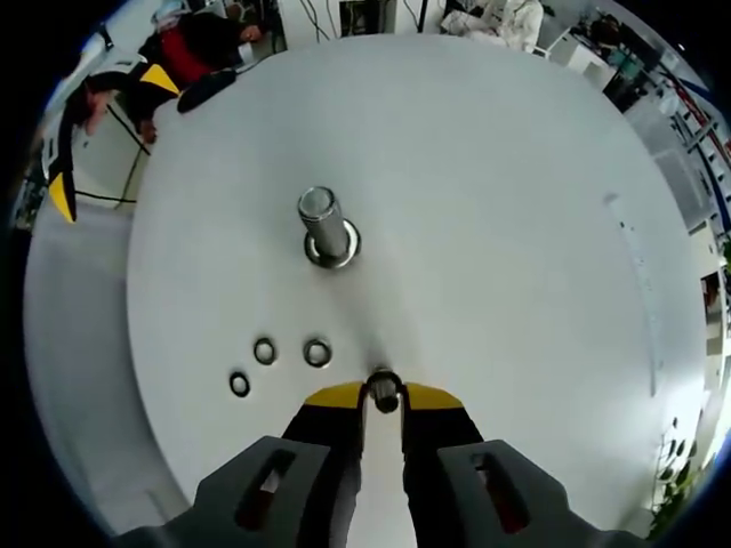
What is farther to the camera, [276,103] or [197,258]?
[276,103]

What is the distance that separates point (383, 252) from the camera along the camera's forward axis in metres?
0.165

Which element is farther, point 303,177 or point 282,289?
point 303,177

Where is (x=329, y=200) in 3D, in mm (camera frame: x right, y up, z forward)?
(-19, 35, 101)

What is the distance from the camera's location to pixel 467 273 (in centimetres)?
16.2

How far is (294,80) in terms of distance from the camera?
0.737 feet

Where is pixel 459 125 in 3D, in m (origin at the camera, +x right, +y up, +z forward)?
(0.087, 0.158, 0.201)

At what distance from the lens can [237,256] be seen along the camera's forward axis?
16.5cm

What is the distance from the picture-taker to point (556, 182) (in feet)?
0.614

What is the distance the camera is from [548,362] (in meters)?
0.145

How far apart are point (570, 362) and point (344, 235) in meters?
0.203

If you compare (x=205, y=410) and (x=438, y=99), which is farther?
(x=438, y=99)

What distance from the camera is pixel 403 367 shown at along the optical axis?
146 mm

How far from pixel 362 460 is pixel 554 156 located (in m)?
0.349

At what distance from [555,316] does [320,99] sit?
0.312 m

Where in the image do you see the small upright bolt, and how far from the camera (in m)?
[386, 388], 0.116 m

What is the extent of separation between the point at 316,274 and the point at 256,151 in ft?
0.475

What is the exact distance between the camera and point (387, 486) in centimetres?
12.4
